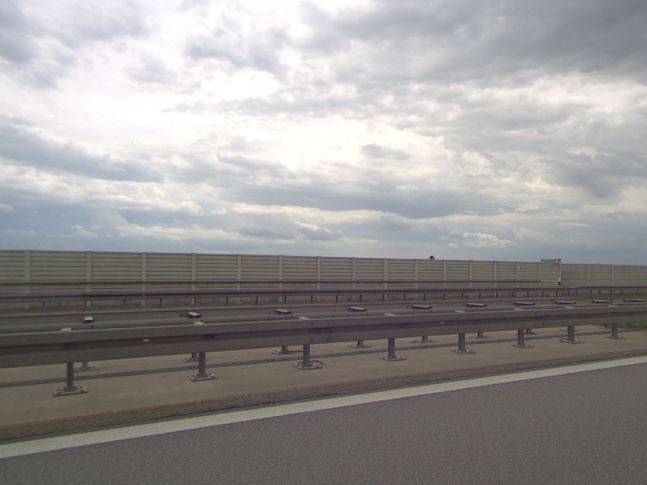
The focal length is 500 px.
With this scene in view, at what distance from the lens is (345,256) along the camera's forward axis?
25.4 m

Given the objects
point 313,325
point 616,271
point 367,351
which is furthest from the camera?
point 616,271

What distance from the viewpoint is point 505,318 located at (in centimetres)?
761

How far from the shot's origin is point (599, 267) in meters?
36.0

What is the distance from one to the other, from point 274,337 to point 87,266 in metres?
16.6

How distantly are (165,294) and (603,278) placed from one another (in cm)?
3127

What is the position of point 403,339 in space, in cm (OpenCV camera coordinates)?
(134, 156, 822)

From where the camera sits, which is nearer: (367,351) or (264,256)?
(367,351)

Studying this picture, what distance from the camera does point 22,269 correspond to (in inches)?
752

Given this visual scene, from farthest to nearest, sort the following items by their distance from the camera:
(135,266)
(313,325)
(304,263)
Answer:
(304,263) → (135,266) → (313,325)

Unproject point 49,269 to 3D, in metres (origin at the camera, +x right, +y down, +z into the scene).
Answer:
(-10.30, 1.00, 19.48)

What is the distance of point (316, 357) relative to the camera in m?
6.60

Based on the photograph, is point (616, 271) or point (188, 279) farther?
point (616, 271)

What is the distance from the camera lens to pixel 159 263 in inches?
838

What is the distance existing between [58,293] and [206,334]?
50.3 ft

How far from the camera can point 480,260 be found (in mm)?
29589

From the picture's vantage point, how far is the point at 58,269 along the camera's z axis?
64.3 ft

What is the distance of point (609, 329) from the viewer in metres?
9.45

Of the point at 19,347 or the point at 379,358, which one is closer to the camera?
the point at 19,347

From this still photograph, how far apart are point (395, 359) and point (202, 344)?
252 centimetres

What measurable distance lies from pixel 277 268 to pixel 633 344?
1705 centimetres

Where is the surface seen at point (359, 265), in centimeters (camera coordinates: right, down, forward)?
(187, 113, 2568)

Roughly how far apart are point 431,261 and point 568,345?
20.2 meters
